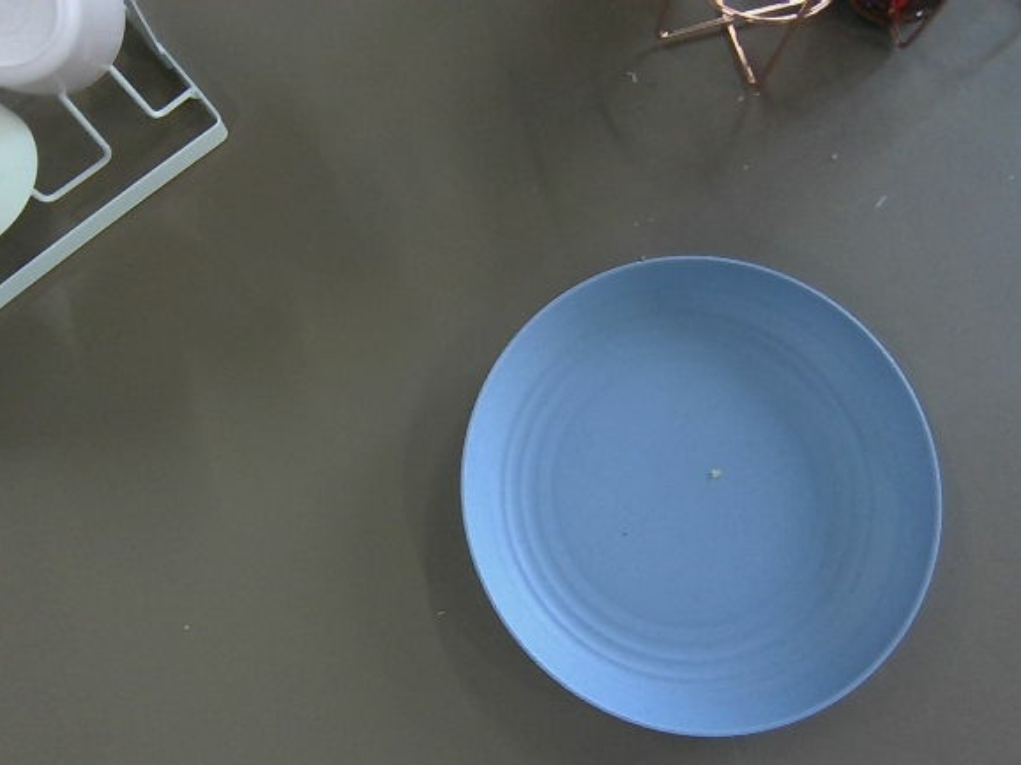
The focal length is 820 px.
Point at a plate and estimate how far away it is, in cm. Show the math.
Pixel: (700, 493)
Edges: (461, 496), (942, 496)
Span in the image = 942 - 461 = 481 px
Real span ≈ 22.6 cm
Depth = focal length * real span / span in the image = 820 * 22.6 / 481 = 38.5 cm
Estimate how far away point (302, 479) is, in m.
0.41
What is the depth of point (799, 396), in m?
0.41
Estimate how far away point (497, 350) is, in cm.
42.8
